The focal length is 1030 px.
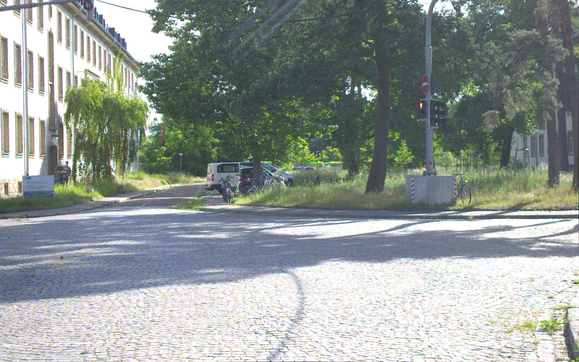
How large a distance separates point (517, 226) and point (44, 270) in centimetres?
1283

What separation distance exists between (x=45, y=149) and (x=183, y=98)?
851 cm

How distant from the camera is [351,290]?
41.2ft

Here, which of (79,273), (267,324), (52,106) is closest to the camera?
(267,324)

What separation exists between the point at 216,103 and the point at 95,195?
7678 millimetres

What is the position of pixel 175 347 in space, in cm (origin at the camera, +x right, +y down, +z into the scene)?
(-94, 142, 866)

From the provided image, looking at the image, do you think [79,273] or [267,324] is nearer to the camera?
[267,324]

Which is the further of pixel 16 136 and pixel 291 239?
pixel 16 136

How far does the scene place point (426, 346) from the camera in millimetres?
8838

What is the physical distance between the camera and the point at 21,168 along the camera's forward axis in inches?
1965

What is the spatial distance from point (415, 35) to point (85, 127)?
3074 centimetres

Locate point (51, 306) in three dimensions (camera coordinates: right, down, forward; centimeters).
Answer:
(-262, 142, 1143)

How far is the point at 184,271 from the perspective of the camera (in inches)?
583

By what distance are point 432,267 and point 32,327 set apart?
720 centimetres

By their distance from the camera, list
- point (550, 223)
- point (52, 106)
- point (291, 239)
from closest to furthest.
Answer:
point (291, 239) < point (550, 223) < point (52, 106)

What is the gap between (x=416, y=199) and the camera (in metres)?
32.8

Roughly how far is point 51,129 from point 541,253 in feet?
144

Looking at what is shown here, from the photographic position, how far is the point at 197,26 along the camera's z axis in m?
56.1

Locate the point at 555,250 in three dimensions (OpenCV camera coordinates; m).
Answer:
(4.85, 1.31, 18.67)

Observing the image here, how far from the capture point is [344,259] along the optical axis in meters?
16.7

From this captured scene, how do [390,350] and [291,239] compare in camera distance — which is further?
[291,239]

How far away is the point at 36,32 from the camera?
5370 cm

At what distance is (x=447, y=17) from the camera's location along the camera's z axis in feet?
117
